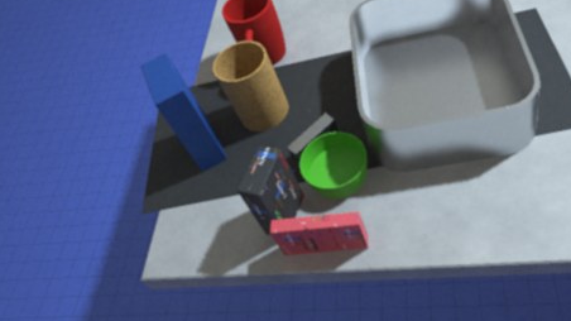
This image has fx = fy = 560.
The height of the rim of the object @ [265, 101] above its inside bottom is 0.096 m.
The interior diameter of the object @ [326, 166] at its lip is 0.076 m.
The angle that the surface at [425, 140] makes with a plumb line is 0°.
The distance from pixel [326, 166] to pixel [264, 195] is 0.123 m.
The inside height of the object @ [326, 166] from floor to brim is 0.024 m.
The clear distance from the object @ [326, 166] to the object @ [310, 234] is 0.045 m.
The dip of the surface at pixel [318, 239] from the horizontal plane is 90°.
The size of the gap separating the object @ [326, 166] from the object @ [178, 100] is 0.115 m.
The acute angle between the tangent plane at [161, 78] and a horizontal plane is 0°.
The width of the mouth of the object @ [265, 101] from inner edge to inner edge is 0.065 m.
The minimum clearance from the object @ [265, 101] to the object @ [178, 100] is 0.039 m.
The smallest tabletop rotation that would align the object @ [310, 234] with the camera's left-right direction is 4°.
